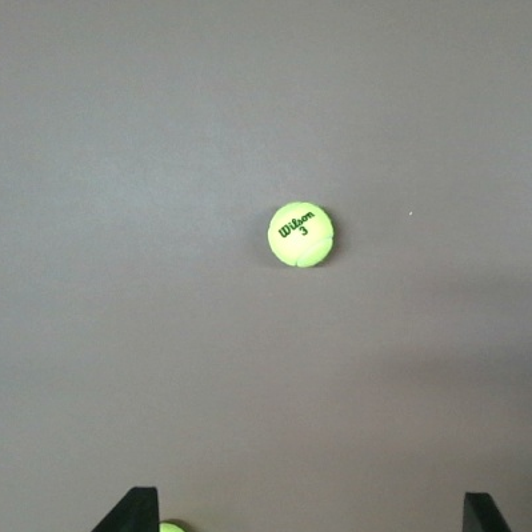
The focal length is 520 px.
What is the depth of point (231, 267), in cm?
59.5
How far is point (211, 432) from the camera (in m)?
0.630
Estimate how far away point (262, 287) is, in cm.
59.8
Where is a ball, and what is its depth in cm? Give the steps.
Position in the image: (300, 227)
Opposite edges: (268, 235), (332, 235)
Size in pixels = 332 - 268 = 64 px
Real size ≈ 6.7 cm
Distance from the camera = focal length · real size / size in pixels = 520 · 6.7 / 64 = 54.4 cm
